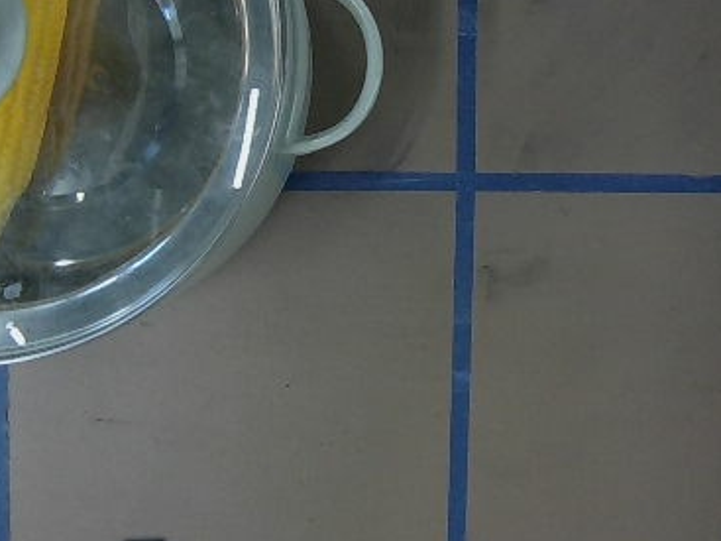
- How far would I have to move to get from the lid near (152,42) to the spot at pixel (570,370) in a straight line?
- Approx. 27.0 centimeters
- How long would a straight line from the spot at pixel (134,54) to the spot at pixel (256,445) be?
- Approx. 21.3 centimeters
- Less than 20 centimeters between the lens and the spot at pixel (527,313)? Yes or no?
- No
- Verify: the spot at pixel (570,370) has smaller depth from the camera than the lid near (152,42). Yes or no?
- No
